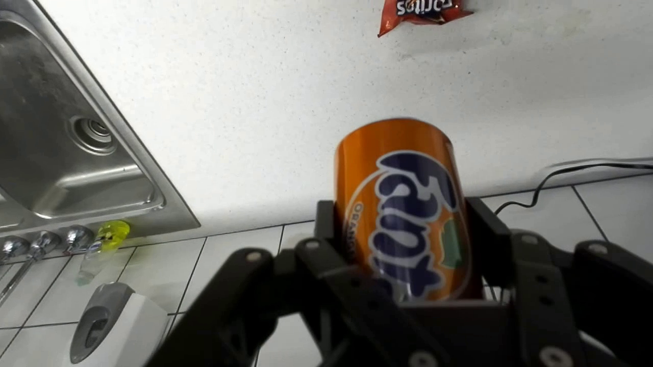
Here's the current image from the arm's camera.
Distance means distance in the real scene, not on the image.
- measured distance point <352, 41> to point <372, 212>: 49.2 cm
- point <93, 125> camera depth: 86.8 cm
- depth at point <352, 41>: 57.5 cm
